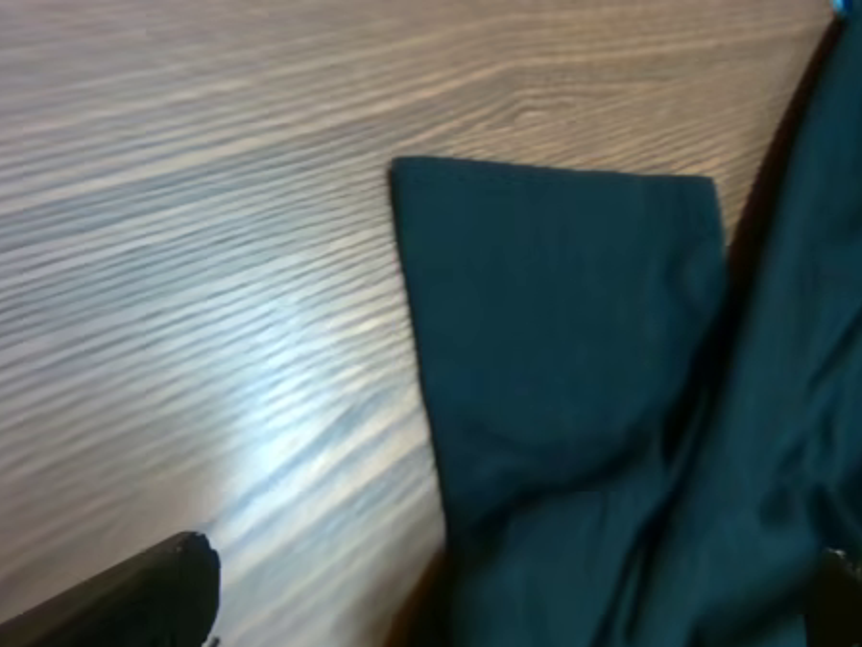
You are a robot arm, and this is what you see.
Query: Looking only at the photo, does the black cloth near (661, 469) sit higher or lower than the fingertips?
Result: Higher.
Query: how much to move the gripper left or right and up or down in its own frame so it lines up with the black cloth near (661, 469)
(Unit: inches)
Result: Right: 2.5 in / down: 3.8 in.
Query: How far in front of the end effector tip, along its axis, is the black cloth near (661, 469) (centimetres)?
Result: About 15.0 cm.
